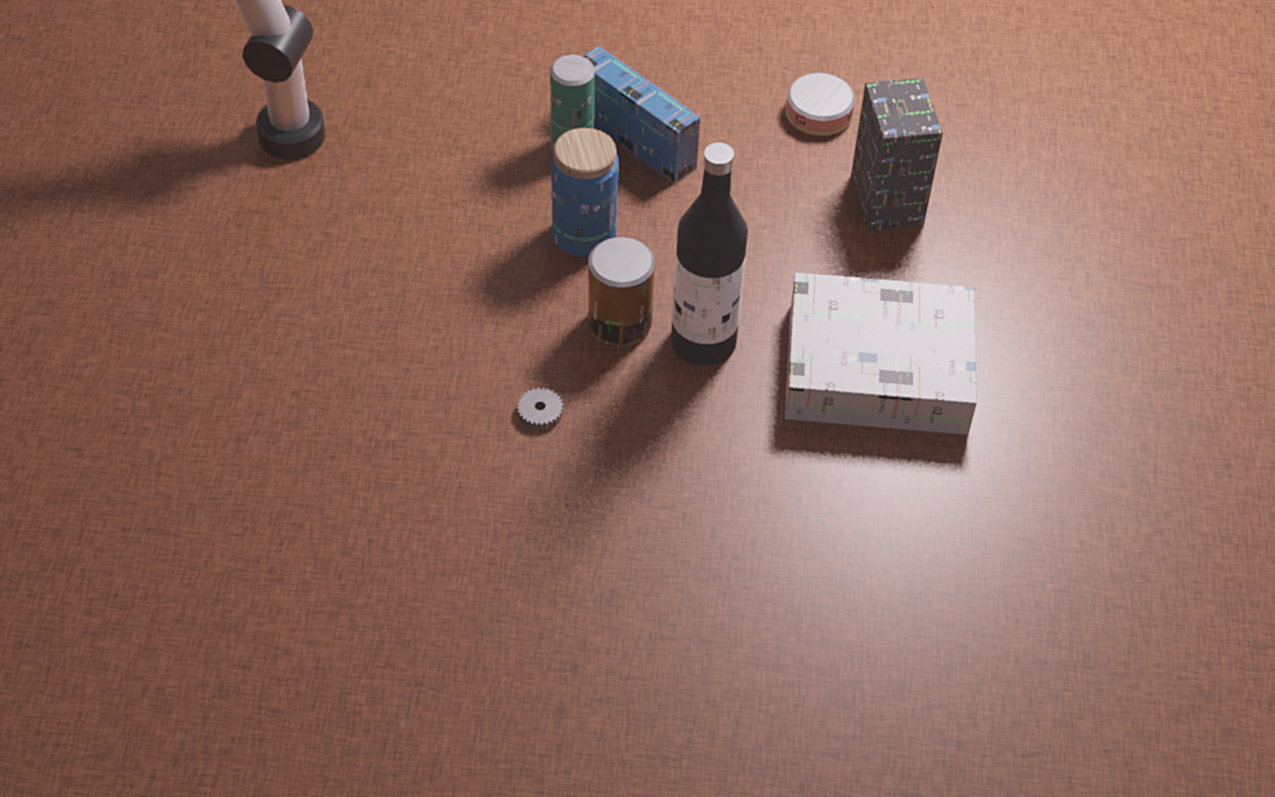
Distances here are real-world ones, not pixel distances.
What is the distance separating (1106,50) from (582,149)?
30.70 inches

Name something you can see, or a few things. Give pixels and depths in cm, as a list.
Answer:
- gear (540, 416): 219.6 cm

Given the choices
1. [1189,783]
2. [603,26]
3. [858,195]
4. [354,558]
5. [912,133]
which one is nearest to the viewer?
[1189,783]

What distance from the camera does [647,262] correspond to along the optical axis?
2.210 meters

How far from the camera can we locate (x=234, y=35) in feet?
8.479

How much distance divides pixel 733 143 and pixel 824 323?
0.357 meters

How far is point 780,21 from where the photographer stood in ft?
8.626

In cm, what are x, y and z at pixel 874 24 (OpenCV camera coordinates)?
(31.3, -49.4, 263.1)

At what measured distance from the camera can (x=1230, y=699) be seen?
2.012 metres

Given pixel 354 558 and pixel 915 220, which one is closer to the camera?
pixel 354 558

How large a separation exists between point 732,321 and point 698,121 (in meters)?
0.301

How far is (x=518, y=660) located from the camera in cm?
201.9

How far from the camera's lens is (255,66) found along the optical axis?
7.676ft

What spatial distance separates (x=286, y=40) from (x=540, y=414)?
1.780 feet

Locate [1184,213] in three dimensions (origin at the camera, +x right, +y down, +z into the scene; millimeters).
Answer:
(668, -226, 2431)

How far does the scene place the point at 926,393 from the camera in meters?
2.173

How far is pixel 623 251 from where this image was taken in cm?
221.9

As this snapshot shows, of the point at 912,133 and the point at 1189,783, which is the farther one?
the point at 912,133
